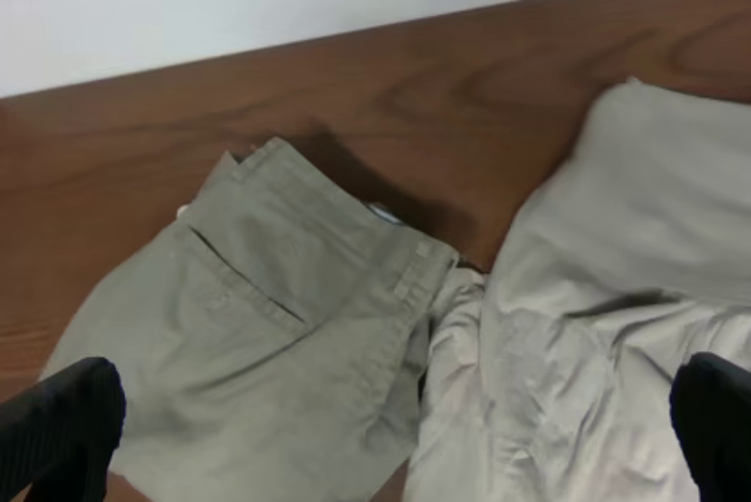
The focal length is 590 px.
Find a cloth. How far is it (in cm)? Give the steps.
Position in the image: (256, 321)
Endpoints: (127, 263), (413, 444)
Apparent span = sqrt((413 - 127)**2 + (444 - 263)**2) = 338 px
Real span ~ 25.9 cm
Distance = focal length * real span / apparent span = 590 * 25.9 / 338 = 45.2 cm
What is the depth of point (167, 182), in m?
0.651
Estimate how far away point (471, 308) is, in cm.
50.1
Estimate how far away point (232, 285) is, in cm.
44.6
